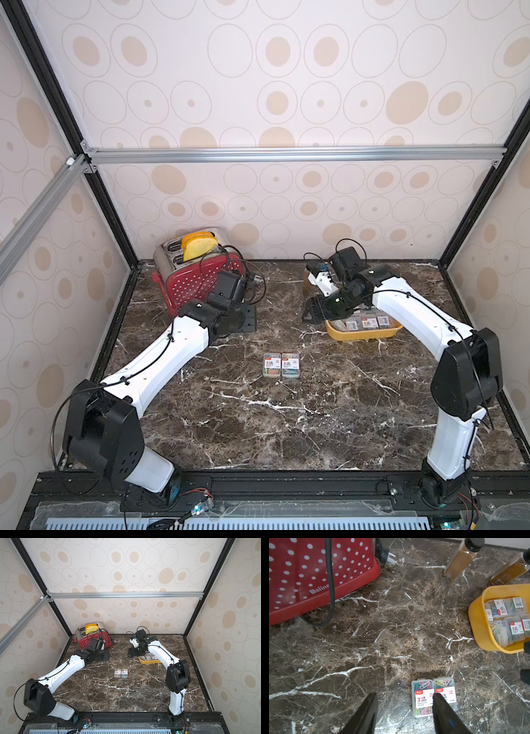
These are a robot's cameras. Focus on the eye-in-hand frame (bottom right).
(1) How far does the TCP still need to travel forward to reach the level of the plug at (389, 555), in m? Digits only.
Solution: 0.273
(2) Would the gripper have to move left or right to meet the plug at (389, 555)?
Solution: left
